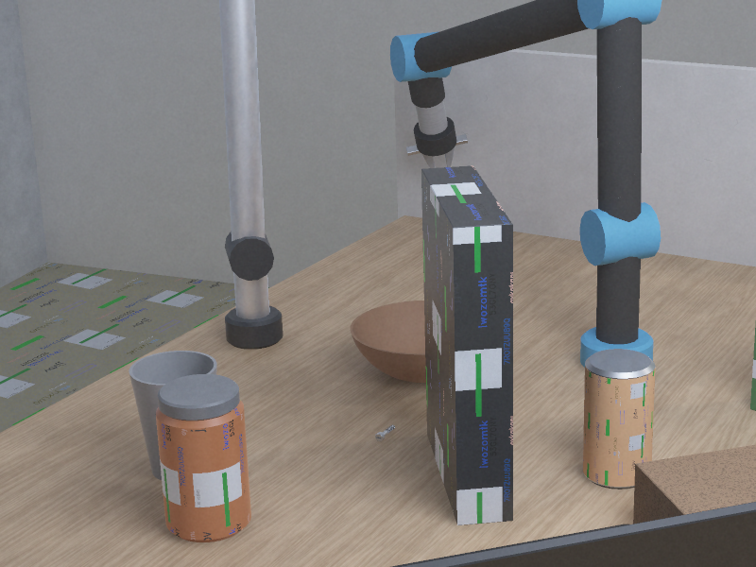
Seen from the camera, the box seen at (469, 342) lies at a depth of 4 feet.
From where the picture was taken, the can seen at (617, 416) is about 4 feet away.
The image puts the jar seen at (203, 457) at a depth of 4 feet.
Relative to the camera, the spot at pixel (163, 102) sits at a depth of 14 feet.
Given the spot at pixel (543, 25) and the spot at pixel (705, 561), the farther one from the lens is the spot at pixel (543, 25).
Comparing the spot at pixel (497, 486) and the spot at pixel (563, 151), the more distant object is the spot at pixel (563, 151).
Measured in 3D, the distance from the box seen at (469, 342) to the spot at pixel (705, 561) is 1 foot.
Out of the spot at pixel (691, 344) and the spot at pixel (57, 100), closest to the camera is the spot at pixel (691, 344).
